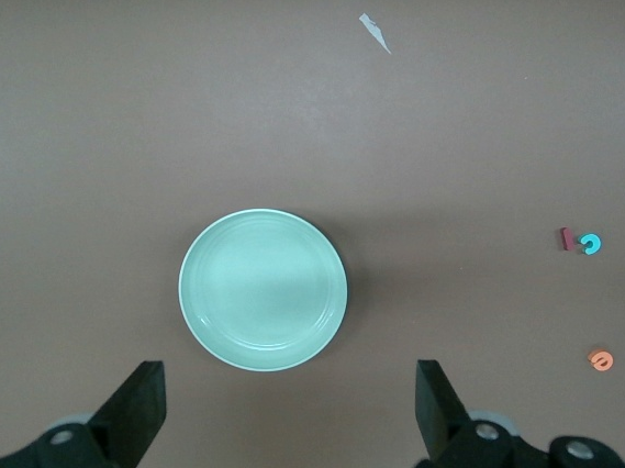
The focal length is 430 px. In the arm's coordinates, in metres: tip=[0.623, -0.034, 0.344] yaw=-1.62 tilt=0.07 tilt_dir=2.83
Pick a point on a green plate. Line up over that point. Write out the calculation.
Green plate: at (263, 280)
Going straight down, the gripper lands at: (315, 215)
Error right in the image ≈ -0.065 m
Error up in the image ≈ -0.077 m
Image right, in the arm's axes = (cos(yaw), sin(yaw)) = (cos(-1.62), sin(-1.62)) = (-0.049, -0.999)
Image up, in the arm's axes = (-sin(yaw), cos(yaw)) = (0.999, -0.049)
Move = error right × image right + error up × image up = -0.065 × (-0.049, -0.999) + (-0.077) × (0.999, -0.049) = (-0.074, 0.069) m
New position = tip + move = (0.623, -0.034) + (-0.074, 0.069) = (0.549, 0.035) m
Length of the move = √((-0.074)² + 0.069²) = 0.101 m
Already lined up (within 0.02 m)? 0.101 ≥ 0.02, so no
